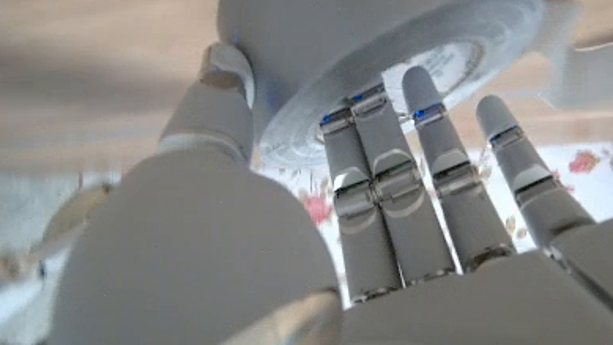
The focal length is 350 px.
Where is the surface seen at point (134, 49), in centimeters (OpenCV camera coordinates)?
(-11.4, -7.6, 25.8)

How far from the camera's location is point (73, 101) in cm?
37.3

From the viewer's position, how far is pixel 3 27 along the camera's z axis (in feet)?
0.785

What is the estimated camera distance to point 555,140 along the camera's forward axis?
52.0cm

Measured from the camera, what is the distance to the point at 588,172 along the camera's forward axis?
1.711ft

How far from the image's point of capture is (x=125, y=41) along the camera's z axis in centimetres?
24.8

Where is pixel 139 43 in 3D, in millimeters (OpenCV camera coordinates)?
(-107, -77, 249)

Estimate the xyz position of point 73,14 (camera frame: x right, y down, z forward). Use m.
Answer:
(-0.130, -0.081, 0.222)

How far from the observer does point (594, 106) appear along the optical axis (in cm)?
36.7

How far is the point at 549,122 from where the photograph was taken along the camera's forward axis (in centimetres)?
44.2

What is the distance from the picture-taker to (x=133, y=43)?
24.9cm

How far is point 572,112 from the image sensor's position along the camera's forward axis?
39.7 cm
